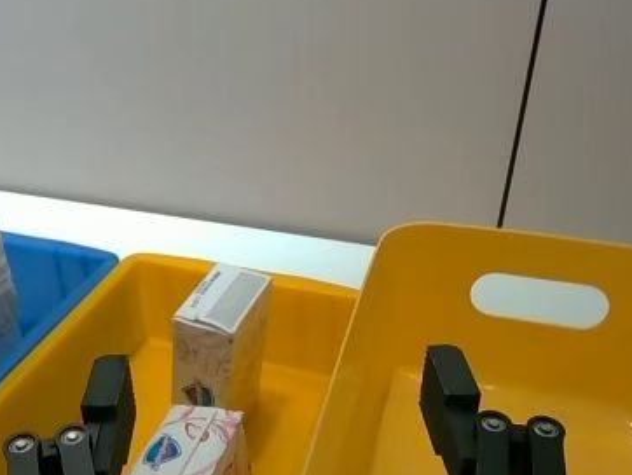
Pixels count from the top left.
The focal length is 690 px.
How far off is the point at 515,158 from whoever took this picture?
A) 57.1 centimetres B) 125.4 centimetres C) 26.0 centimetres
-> A) 57.1 centimetres
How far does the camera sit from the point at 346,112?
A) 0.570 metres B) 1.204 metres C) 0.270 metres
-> A) 0.570 metres
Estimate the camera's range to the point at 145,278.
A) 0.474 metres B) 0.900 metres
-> A) 0.474 metres
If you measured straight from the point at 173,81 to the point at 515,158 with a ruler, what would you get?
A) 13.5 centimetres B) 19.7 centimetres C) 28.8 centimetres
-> C) 28.8 centimetres
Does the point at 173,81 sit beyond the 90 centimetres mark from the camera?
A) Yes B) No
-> B) No
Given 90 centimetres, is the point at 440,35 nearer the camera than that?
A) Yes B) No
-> A) Yes
